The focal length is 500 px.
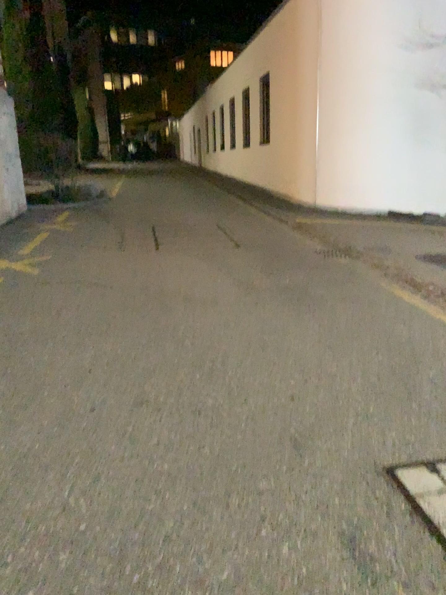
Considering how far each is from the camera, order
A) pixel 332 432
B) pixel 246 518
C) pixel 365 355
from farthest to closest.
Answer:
pixel 365 355, pixel 332 432, pixel 246 518

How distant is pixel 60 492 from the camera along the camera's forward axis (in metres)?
2.04

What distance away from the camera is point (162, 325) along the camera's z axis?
154 inches

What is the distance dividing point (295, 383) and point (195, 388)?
592 millimetres

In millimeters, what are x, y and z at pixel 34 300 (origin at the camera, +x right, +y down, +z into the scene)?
(-1734, 82, 4598)

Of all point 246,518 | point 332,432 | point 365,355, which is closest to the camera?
point 246,518

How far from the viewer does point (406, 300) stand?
4.53 metres

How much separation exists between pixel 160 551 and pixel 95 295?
3277 millimetres

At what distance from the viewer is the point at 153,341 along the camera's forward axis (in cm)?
358

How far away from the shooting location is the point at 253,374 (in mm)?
3066

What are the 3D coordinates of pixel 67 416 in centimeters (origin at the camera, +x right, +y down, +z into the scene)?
(-81, 66, 261)

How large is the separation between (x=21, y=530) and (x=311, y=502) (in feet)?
3.64

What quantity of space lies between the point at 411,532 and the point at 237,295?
3.07 m

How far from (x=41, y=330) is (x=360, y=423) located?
98.3 inches

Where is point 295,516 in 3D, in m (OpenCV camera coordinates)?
(0.28, 0.86, 1.89)

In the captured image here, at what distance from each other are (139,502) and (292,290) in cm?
315

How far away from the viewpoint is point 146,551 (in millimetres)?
1726

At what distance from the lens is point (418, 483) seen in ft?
6.68

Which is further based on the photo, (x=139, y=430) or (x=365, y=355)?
(x=365, y=355)

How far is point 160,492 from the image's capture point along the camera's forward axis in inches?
80.0

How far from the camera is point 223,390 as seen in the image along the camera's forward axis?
113 inches
